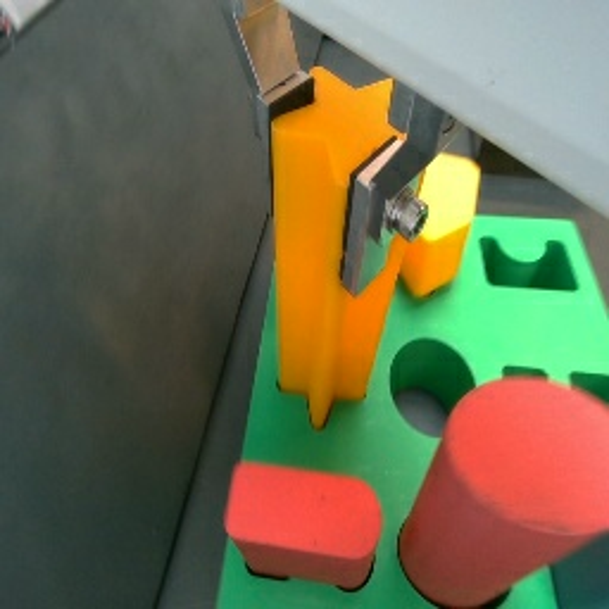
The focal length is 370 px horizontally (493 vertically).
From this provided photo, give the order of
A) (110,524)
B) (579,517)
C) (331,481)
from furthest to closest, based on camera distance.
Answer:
1. (110,524)
2. (331,481)
3. (579,517)

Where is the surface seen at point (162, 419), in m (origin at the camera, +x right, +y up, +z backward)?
(-0.090, -0.056, -0.248)

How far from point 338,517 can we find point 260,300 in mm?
202

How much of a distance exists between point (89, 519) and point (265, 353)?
0.122 m

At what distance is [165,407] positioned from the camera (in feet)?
0.822

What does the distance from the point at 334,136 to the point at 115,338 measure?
0.180m

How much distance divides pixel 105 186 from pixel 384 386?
0.696 feet

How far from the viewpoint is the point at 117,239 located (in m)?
0.253

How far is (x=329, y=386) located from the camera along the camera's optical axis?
20.0 centimetres

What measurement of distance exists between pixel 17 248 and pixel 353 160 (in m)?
0.198

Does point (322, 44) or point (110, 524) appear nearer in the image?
point (110, 524)

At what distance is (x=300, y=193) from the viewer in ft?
0.451

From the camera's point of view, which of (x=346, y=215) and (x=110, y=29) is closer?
(x=346, y=215)

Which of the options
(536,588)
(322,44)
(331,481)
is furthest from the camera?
(322,44)

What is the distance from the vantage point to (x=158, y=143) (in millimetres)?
295

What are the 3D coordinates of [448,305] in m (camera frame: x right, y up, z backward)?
(0.103, 0.001, -0.254)

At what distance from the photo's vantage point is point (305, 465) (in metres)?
0.208

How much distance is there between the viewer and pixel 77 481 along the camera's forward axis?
0.672ft

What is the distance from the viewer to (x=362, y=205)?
11.6cm

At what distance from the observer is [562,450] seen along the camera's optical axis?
0.338 feet

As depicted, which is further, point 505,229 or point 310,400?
point 505,229

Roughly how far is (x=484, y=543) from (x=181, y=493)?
19.4 cm

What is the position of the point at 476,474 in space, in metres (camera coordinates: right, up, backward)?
(0.050, -0.035, -0.102)
